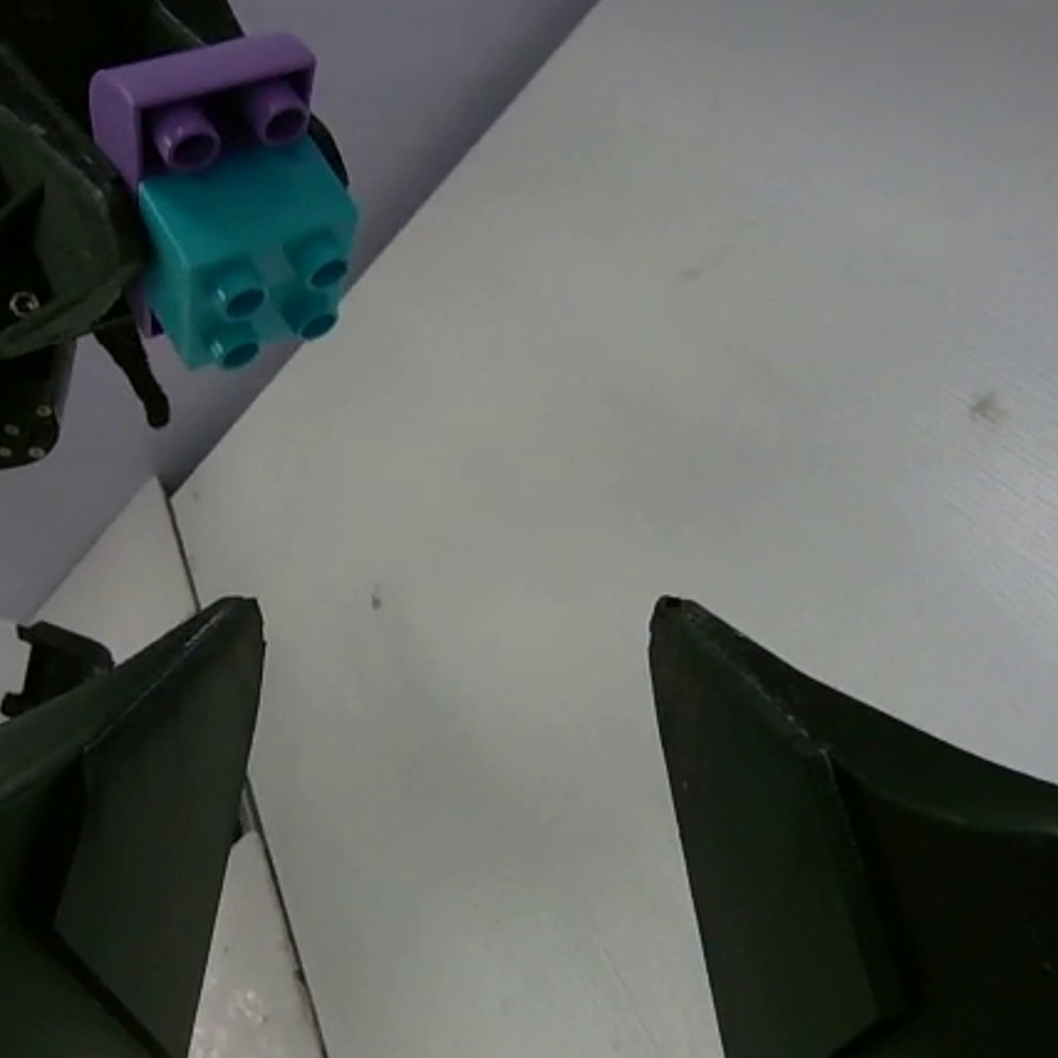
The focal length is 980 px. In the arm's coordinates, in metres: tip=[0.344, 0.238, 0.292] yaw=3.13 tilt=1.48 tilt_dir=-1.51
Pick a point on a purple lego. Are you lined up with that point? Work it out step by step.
Purple lego: at (172, 112)
Going straight down, the gripper lands at: (977, 910)
Gap right in the picture ≈ -0.008 m
Gap up in the picture ≈ 0.066 m
Picture right, in the arm's axes = (cos(yaw), sin(yaw)) = (cos(3.13), sin(3.13)) = (-1.000, 0.012)
Picture up, in the arm's axes = (-sin(yaw), cos(yaw)) = (-0.012, -1.000)
Move = gap right × picture right + gap up × picture up = -0.008 × (-1.000, 0.012) + 0.066 × (-0.012, -1.000) = (0.007, -0.066) m
Goal = tip + move = (0.344, 0.238) + (0.007, -0.066) = (0.351, 0.172) m
Distance to move = √(0.007² + (-0.066)²) = 0.066 m
Lined up (within 0.02 m)? 0.066 ≥ 0.02, so no
